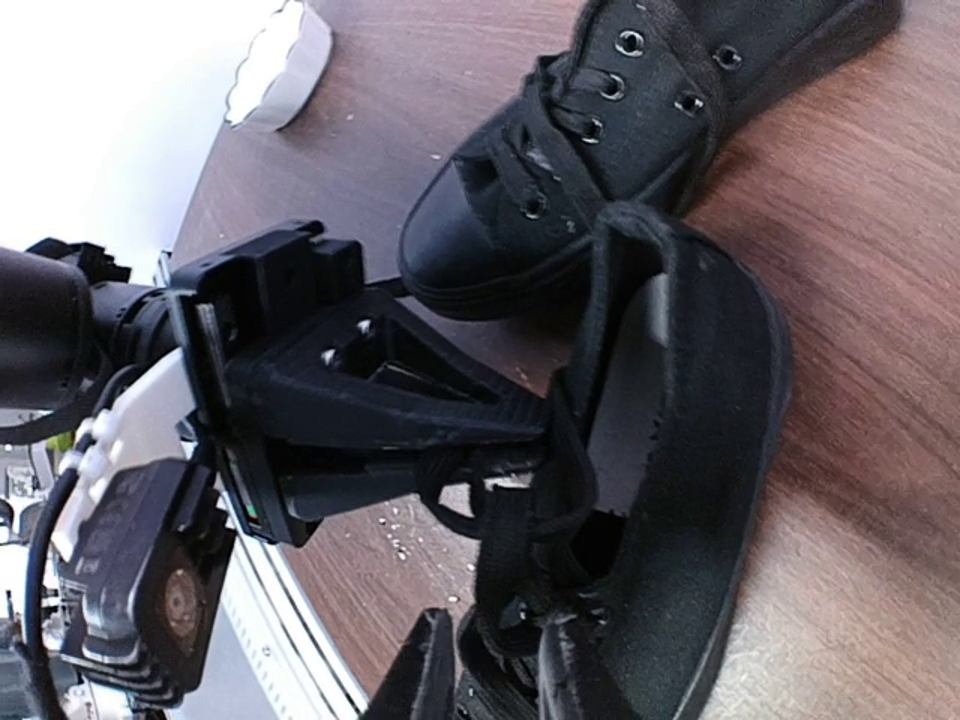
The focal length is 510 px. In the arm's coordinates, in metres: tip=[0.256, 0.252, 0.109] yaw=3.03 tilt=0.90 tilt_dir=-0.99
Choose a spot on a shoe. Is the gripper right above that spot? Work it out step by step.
Shoe: pixel (624, 116)
Going straight down, the gripper lands at: (566, 601)
Gap right in the image ≈ 0.019 m
Gap up in the image ≈ 0.141 m
Image right, in the arm's axes = (cos(yaw), sin(yaw)) = (cos(3.03), sin(3.03)) = (-0.994, 0.111)
Image up, in the arm's axes = (-sin(yaw), cos(yaw)) = (-0.111, -0.994)
Move = gap right × image right + gap up × image up = 0.019 × (-0.994, 0.111) + 0.141 × (-0.111, -0.994) = (-0.035, -0.138) m
Target = tip + move = (0.256, 0.252) + (-0.035, -0.138) = (0.221, 0.114) m
Distance to move = √((-0.035)² + (-0.138)²) = 0.142 m
Lined up (within 0.02 m)? 0.142 ≥ 0.02, so no
